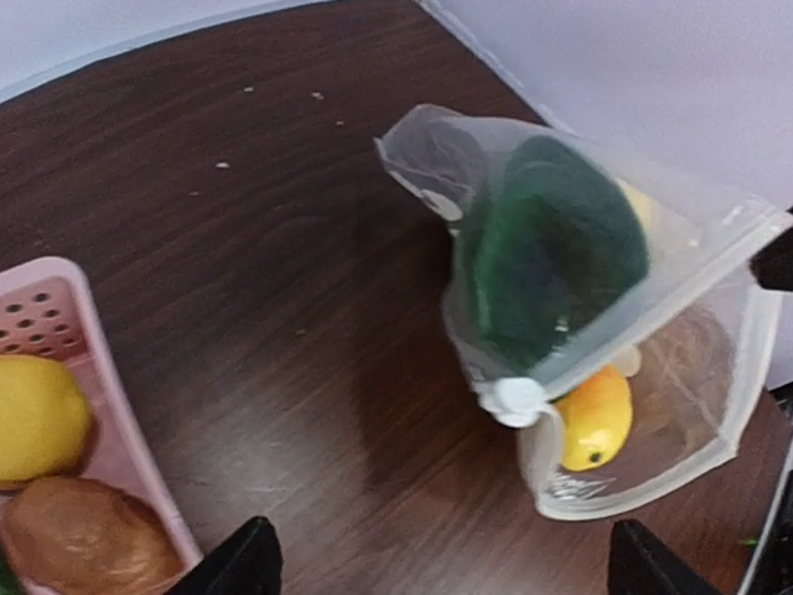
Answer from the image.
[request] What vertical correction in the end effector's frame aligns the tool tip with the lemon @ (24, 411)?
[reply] 0.9 inches down
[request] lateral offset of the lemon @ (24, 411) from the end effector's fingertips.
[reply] 7.0 inches to the left
